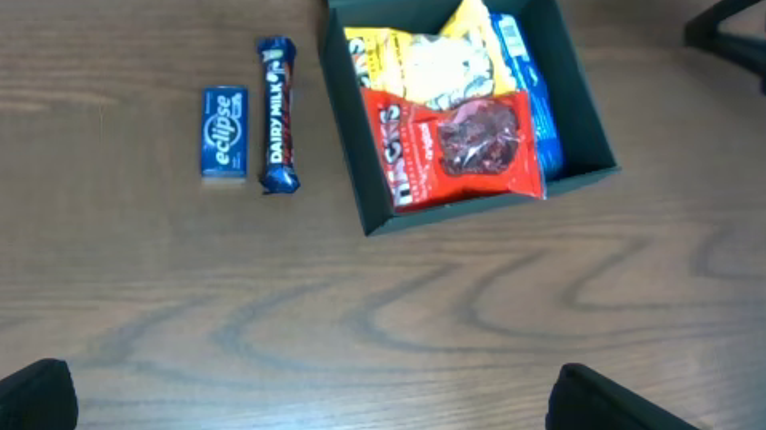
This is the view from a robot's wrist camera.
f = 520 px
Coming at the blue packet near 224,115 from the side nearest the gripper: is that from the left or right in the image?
right
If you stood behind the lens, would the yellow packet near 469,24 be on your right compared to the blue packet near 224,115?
yes
